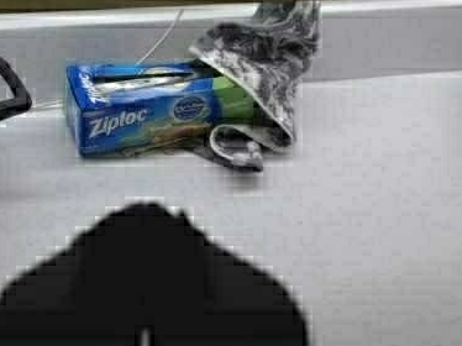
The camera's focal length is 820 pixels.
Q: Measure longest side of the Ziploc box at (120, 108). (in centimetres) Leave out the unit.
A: 18.6
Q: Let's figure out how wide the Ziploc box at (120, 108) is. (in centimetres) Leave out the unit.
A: 7.8
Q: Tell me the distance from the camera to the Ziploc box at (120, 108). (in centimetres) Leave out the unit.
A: 76.0
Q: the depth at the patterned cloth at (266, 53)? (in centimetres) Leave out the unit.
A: 81.2
